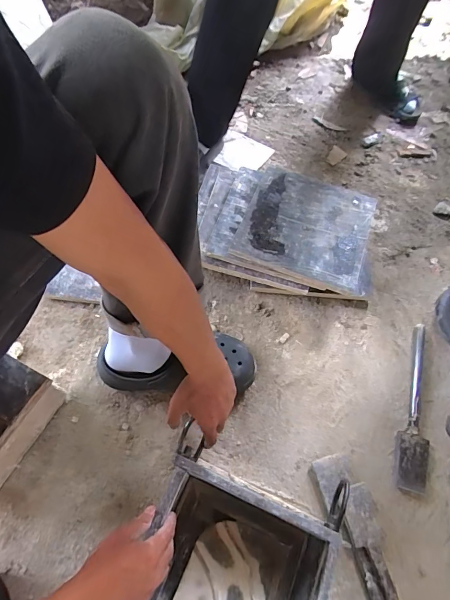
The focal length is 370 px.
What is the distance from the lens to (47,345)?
679 millimetres

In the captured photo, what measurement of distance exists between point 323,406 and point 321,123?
0.831 metres

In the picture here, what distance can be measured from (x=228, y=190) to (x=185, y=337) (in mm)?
520

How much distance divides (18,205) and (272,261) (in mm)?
527

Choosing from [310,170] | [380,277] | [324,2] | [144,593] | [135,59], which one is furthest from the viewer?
[324,2]

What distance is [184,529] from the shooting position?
55.6cm

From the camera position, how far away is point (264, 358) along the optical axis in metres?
0.714

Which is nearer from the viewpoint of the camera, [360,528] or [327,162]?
[360,528]

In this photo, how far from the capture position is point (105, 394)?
0.649 m

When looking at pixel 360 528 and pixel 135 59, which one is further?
pixel 360 528

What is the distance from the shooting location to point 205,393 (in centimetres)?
50.6

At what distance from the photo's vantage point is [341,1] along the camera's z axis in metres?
1.308

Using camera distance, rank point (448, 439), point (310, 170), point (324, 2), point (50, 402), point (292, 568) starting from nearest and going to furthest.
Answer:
point (292, 568) → point (50, 402) → point (448, 439) → point (310, 170) → point (324, 2)

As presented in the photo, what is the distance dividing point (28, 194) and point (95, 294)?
1.707 ft

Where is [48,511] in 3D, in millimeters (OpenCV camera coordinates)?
(-276, 331, 571)

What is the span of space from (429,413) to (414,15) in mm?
1069

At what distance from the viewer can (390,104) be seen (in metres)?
1.130

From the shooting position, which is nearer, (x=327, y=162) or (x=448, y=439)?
(x=448, y=439)

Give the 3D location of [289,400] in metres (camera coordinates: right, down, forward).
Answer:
(0.119, 0.186, 0.673)

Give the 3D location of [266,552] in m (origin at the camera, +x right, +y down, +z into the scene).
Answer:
(0.060, 0.362, 0.523)

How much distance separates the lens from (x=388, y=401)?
0.686 m

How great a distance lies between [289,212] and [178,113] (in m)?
0.497

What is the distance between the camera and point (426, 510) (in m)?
0.605
